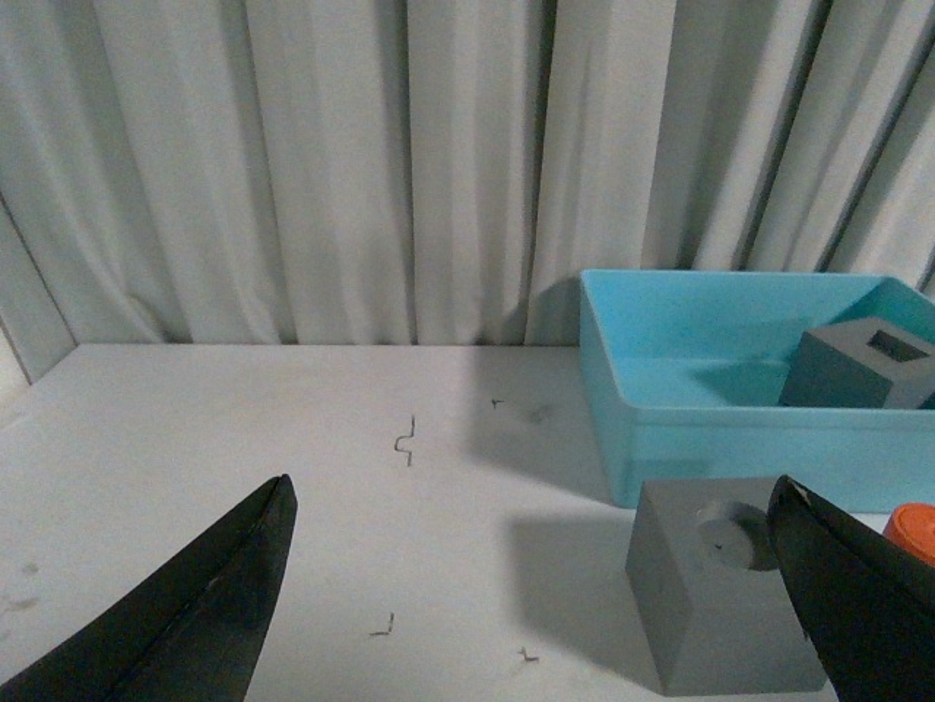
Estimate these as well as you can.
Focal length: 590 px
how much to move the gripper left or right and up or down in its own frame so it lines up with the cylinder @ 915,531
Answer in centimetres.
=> right 24.1 cm, then down 17.5 cm
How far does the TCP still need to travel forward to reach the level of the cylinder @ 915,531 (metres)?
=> 0.153 m
